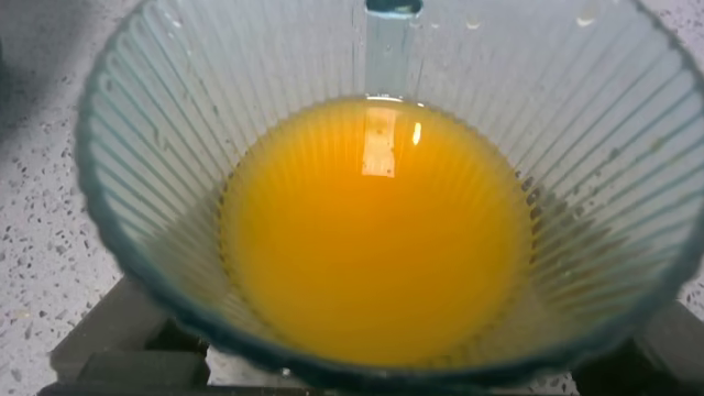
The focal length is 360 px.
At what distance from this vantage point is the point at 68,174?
0.553 feet

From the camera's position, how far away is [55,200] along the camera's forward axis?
0.16 meters

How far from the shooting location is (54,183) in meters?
0.17

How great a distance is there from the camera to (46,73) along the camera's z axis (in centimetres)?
20.3

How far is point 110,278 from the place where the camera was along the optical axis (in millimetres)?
143

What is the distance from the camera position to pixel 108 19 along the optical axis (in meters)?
0.23

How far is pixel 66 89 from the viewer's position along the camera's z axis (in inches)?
7.73

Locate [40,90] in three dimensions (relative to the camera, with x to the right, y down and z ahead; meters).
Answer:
(-0.172, -0.062, 0.196)

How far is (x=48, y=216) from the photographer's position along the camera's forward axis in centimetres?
15.7

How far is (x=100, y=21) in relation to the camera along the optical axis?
0.745ft
